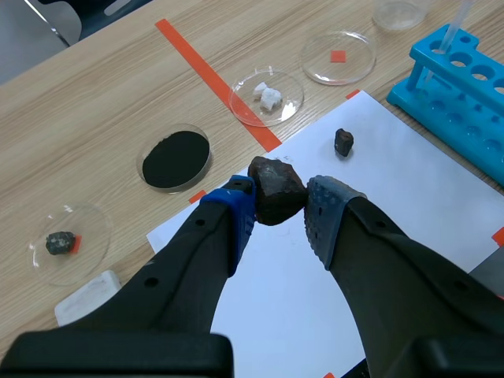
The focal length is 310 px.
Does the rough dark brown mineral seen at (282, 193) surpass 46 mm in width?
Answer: Nope
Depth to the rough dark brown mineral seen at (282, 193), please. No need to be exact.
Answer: It's 14 cm away.
